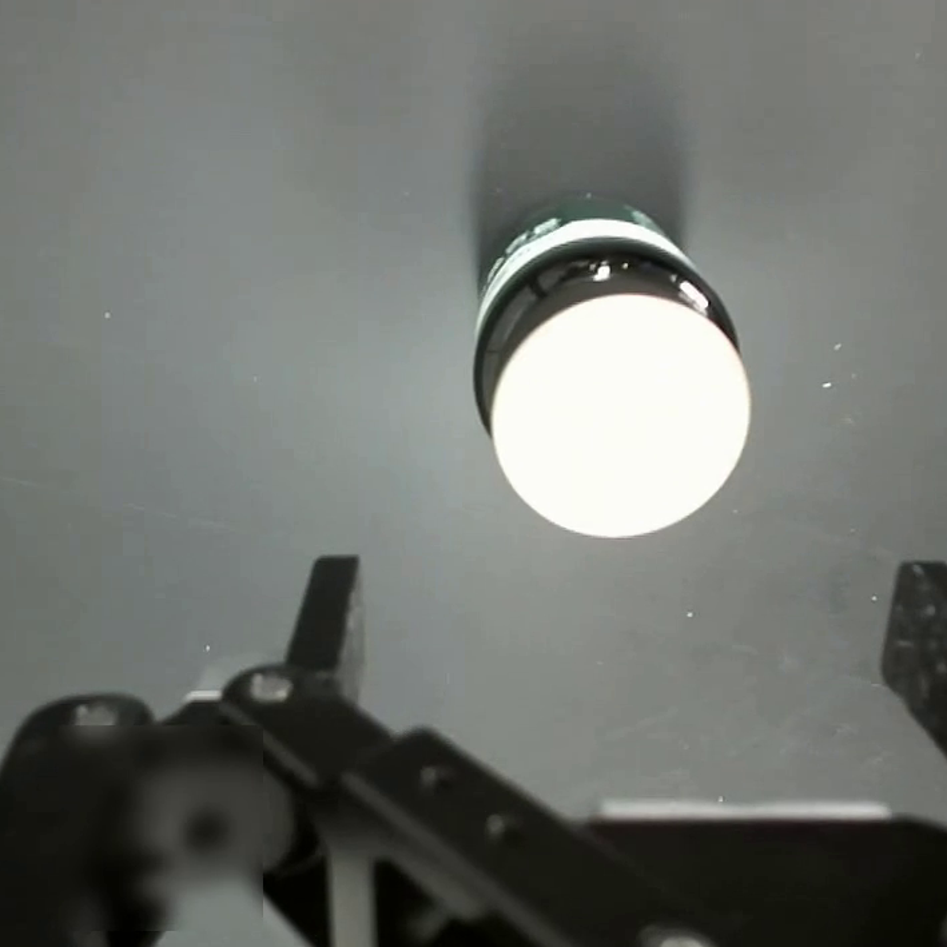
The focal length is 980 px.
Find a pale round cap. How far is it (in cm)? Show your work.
Location: (624, 392)
Endpoints: (579, 305), (665, 526)
Size in the image = √((665 − 579)² + (526 − 305)²) = 237 px
Physical size ≈ 4.8 cm
Distance from the camera = focal length × physical size ÷ size in the image = 980 × 4.8 ÷ 237 = 19.8 cm
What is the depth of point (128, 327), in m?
0.324
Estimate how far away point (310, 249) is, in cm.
31.0
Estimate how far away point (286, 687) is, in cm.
11.5
